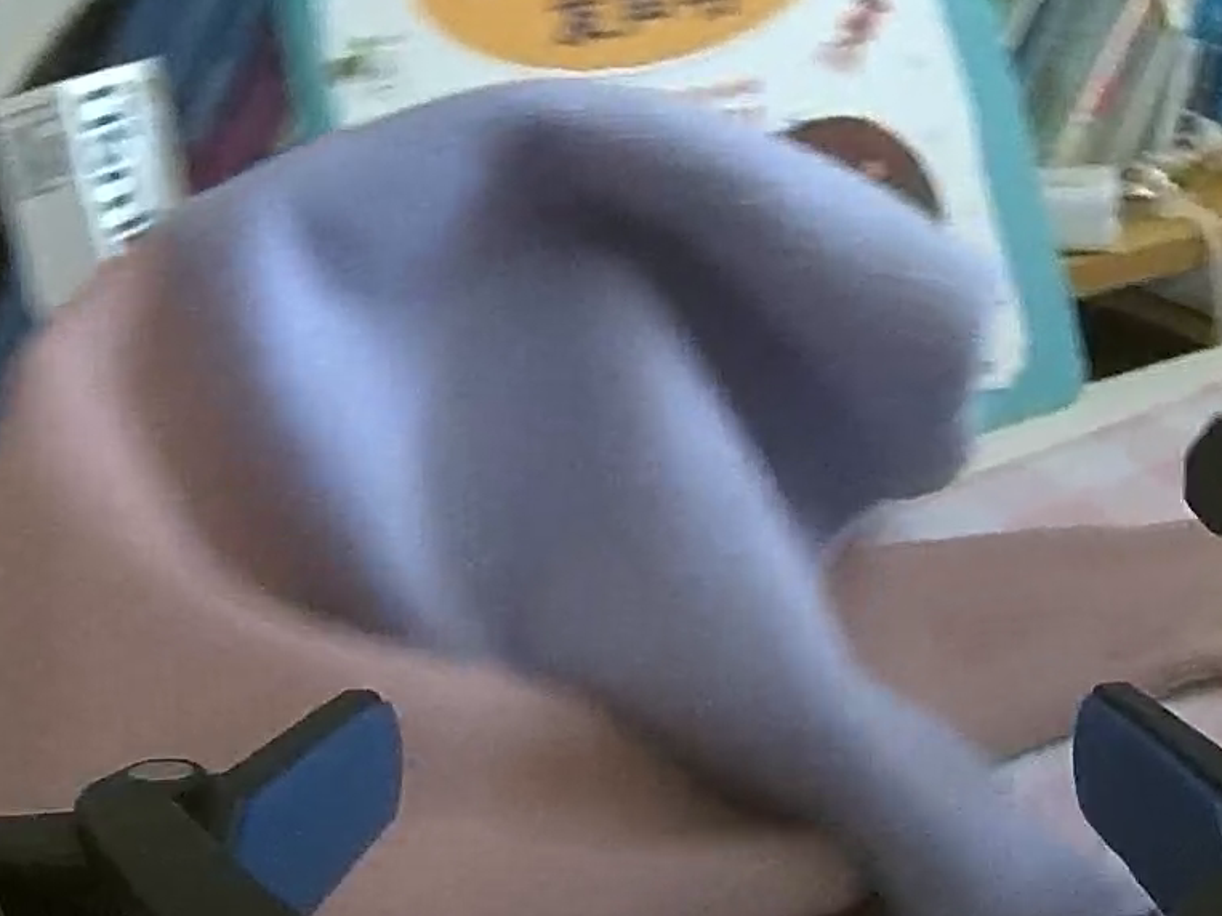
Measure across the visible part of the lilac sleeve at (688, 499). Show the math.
Actual size ≈ 11.4 cm
Edge pixels: (585, 691), (863, 178)
Size in the image = √((863 − 585)² + (691 − 178)²) = 583 px
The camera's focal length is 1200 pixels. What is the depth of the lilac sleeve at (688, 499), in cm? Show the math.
Distance = focal length × actual size ÷ size in the image = 1200 × 11.4 ÷ 583 = 23.5 cm
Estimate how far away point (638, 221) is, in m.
0.236
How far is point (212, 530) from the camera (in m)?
0.198
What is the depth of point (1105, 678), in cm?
26.2
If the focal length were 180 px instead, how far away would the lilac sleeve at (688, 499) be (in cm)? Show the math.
Distance = focal length × actual size ÷ size in the image = 180 × 11.4 ÷ 583 = 3.5 cm
